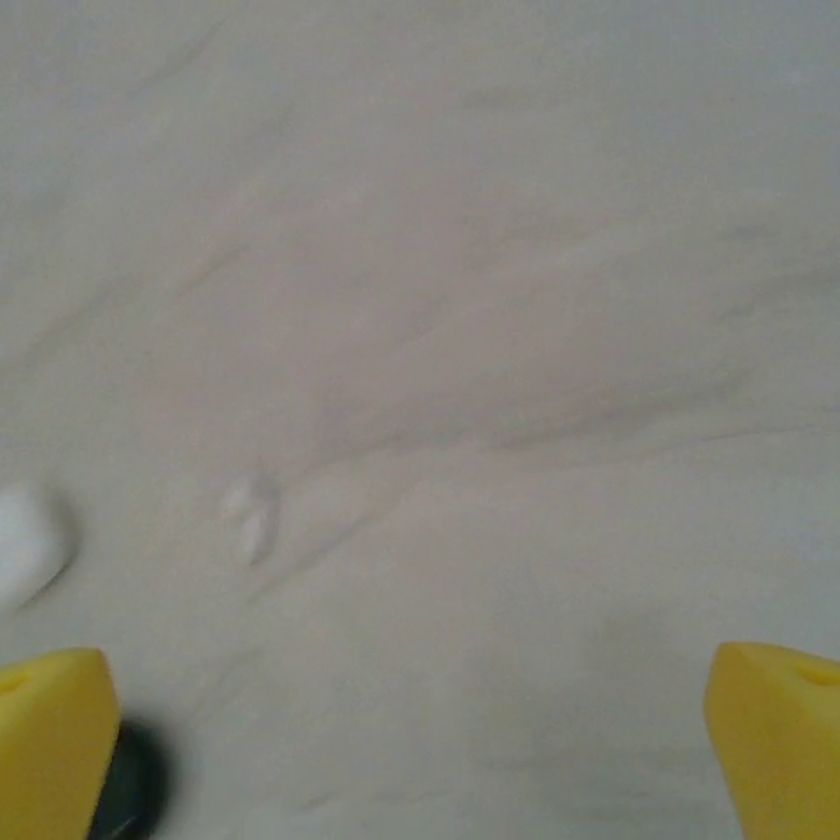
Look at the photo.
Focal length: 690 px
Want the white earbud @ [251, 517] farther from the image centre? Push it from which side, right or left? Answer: Right.
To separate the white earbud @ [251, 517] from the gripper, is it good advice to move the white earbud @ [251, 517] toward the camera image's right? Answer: No.
